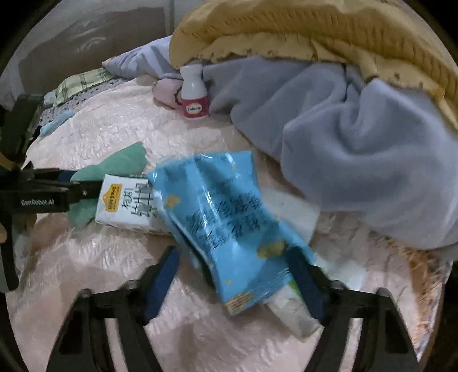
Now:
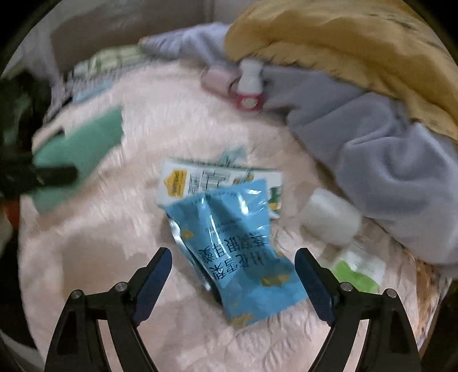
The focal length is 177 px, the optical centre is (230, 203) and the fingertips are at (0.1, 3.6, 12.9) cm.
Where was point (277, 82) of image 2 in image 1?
[216, 80]
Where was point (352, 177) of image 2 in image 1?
[300, 166]
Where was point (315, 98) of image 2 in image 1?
[253, 86]
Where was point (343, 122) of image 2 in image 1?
[287, 103]
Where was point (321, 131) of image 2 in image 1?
[264, 120]
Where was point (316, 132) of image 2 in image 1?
[260, 122]
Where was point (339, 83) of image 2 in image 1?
[277, 63]
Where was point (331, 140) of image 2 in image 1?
[276, 126]
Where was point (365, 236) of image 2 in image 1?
[335, 233]
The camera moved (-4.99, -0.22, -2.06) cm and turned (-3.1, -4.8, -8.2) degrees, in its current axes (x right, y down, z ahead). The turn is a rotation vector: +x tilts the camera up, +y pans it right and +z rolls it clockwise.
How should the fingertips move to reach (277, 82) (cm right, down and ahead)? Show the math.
Match in image 1: (216, 80)
Lens distortion: too large to triangulate
Depth by eye ~ 23.0 cm
Right of the camera ~ 7.6 cm
Down from the camera ~ -19.5 cm
From the fingertips = (right, down, depth) - fingertips = (7.6, -19.5, 23.0) - (0.1, 3.6, 12.9) = (7.5, -23.1, 10.1) cm
Is that point where the fingertips would close? no
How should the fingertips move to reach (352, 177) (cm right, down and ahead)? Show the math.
Match in image 1: (300, 166)
Lens distortion: too large to triangulate
Depth by eye ~ 14.0 cm
Right of the camera ~ 11.7 cm
Down from the camera ~ -2.4 cm
From the fingertips = (right, down, depth) - fingertips = (11.7, -2.4, 14.0) - (0.1, 3.6, 12.9) = (11.6, -6.0, 1.1) cm
Is that point where the fingertips would close? no
